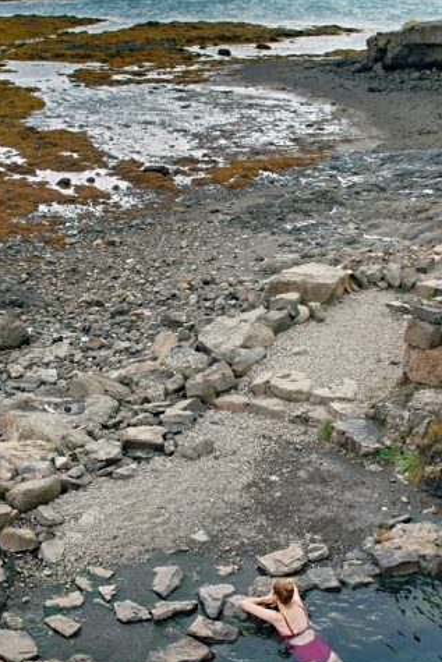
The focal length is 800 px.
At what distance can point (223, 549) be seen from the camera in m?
11.4

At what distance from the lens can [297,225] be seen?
27.3 meters

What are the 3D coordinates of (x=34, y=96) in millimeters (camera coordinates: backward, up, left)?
(-52626, 15462, 12347)

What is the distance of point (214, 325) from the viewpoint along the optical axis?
1790 cm

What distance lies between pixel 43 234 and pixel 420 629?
20398 millimetres

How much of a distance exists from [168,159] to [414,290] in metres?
21.8

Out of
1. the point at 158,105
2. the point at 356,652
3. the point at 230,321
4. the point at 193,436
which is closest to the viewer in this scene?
the point at 356,652

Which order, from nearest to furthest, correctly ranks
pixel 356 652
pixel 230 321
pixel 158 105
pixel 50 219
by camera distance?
pixel 356 652 → pixel 230 321 → pixel 50 219 → pixel 158 105

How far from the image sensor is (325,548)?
11.4 metres

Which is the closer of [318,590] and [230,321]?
[318,590]

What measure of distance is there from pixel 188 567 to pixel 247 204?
21.0 m

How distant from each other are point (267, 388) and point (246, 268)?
8.32 metres

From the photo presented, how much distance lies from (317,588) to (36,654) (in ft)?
12.4

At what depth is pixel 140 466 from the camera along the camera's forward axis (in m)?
13.3

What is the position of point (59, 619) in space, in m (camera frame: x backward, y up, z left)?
(-10.01, -3.67, 2.06)

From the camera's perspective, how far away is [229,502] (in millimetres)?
12356

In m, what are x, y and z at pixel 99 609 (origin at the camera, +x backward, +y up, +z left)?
(-10.34, -3.65, 1.59)

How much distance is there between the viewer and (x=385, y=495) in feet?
41.1

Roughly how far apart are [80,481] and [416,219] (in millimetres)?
17211

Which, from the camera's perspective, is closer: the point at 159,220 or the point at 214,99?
the point at 159,220

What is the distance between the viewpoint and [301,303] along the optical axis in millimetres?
18618

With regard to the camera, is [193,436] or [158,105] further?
[158,105]

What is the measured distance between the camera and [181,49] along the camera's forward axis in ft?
248
